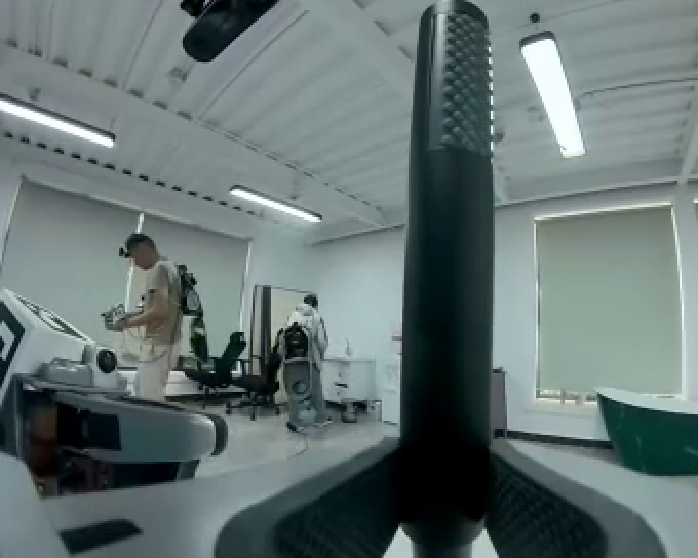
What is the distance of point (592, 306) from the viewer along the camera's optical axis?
2.67 m

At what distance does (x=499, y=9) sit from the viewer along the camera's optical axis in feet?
4.45

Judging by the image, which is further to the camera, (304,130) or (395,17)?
(304,130)

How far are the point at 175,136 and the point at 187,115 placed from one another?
29.7 centimetres

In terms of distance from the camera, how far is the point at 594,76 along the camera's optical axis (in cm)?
154.3

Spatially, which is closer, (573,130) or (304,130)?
(573,130)

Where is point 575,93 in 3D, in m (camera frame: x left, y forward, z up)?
(-1.632, 1.741, 1.480)

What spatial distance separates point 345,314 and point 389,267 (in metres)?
1.07

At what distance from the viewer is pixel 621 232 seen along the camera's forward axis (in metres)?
2.53

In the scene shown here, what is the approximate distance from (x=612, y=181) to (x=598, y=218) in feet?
1.67

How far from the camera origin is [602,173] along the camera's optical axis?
2448 millimetres

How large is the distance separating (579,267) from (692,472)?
93.81 inches

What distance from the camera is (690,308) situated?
1841mm

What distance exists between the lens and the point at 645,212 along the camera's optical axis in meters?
2.34

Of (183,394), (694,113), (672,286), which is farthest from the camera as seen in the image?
(183,394)

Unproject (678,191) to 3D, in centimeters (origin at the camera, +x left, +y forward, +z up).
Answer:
(-338.5, 202.8, 100.4)

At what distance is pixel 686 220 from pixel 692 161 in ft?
2.39

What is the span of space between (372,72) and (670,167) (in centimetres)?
301.0

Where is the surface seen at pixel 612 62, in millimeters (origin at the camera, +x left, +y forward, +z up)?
(-1681, 1363, 1557)

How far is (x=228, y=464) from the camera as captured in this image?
244.3 cm

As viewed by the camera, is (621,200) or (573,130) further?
(621,200)

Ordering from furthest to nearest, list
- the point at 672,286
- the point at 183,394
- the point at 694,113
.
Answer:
the point at 183,394 → the point at 672,286 → the point at 694,113

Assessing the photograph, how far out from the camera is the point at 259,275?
5.33m
